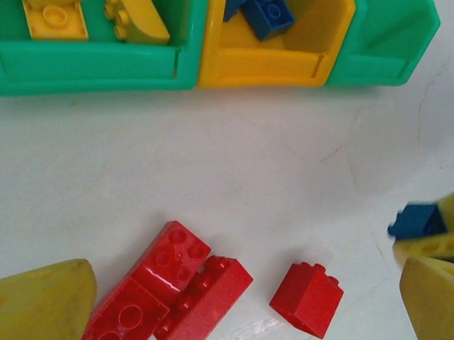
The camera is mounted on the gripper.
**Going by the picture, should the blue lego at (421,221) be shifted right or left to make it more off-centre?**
right

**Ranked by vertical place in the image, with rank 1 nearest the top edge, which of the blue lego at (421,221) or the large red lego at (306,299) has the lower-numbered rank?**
the blue lego

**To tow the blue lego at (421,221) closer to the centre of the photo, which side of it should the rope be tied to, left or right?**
left

